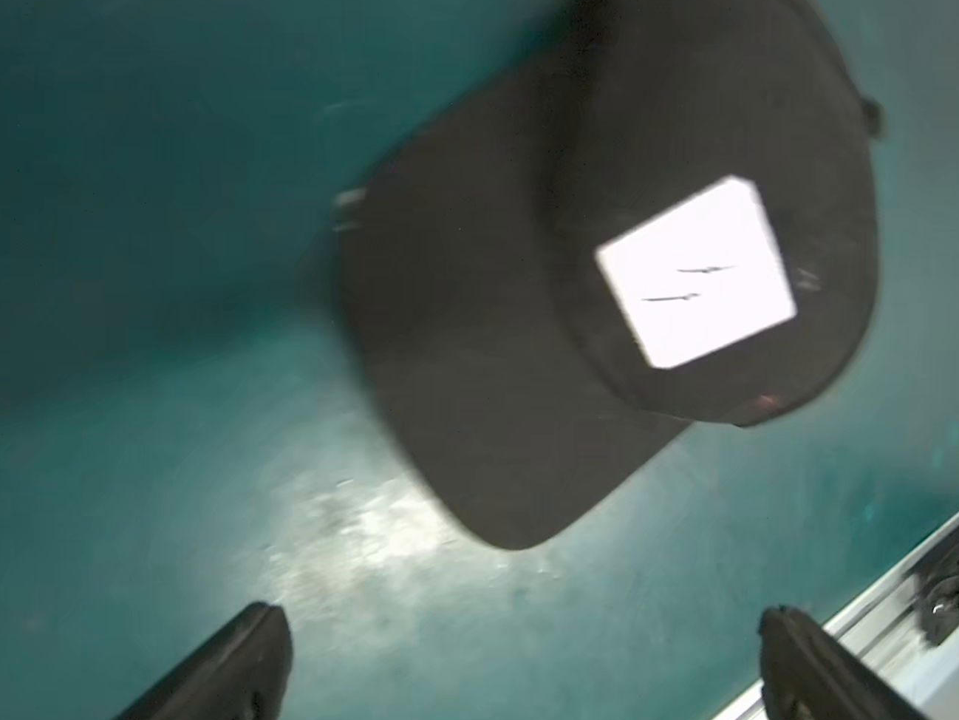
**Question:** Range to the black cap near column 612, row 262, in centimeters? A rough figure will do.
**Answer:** 17 centimeters

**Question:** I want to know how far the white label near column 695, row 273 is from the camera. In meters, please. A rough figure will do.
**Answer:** 0.17 meters

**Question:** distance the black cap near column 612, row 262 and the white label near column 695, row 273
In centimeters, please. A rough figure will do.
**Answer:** 3 centimeters

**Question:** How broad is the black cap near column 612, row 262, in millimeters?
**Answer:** 183 millimeters

